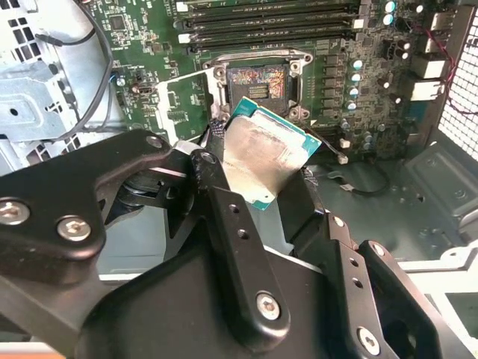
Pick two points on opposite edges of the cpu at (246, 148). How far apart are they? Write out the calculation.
True size: about 4.0 cm
Edge pixels: (223, 135), (290, 174)
Size in pixels = sqrt((290 - 223)^2 + (174 - 135)^2) = 78 px
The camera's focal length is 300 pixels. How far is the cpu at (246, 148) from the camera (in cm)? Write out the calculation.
Depth = focal length * true size / size in pixels = 300 * 4.0 / 78 = 15.4 cm
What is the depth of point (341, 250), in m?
0.097
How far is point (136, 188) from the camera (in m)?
0.101
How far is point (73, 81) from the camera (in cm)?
30.4
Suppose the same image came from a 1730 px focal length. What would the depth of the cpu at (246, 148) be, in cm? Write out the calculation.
Depth = focal length * true size / size in pixels = 1730 * 4.0 / 78 = 88.7 cm
